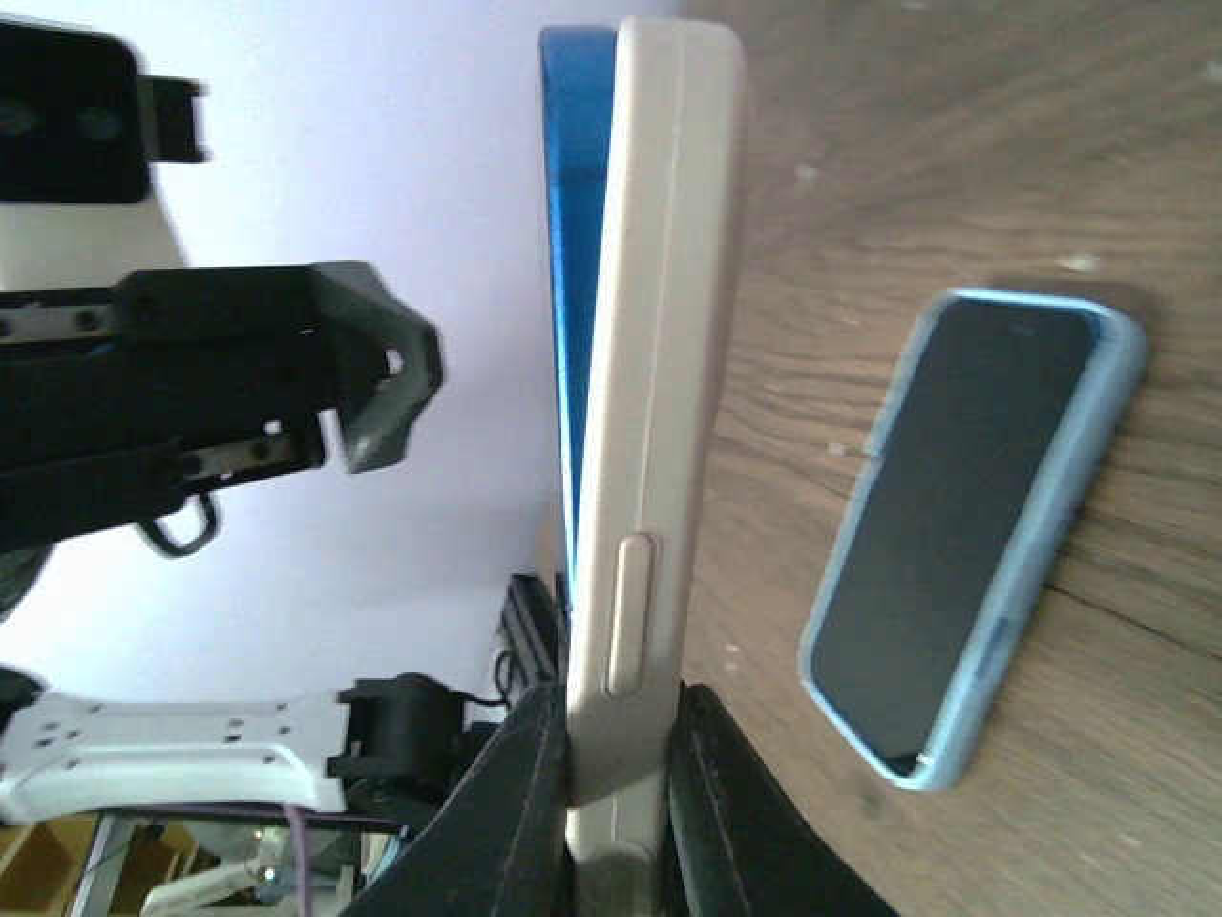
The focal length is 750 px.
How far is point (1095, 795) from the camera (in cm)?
18.1
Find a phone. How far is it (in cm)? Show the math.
Position in the image: (1012, 386)
Endpoints: (852, 744), (1051, 297)
Span in pixels = √((1051 - 852)² + (744 - 297)²) = 489 px
True span ≈ 15.2 cm
Depth = focal length · true span / span in pixels = 750 · 15.2 / 489 = 23.3 cm
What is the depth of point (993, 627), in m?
0.20
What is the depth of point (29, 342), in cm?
19.8
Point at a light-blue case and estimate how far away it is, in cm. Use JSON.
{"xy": [1114, 371], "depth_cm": 19.0}
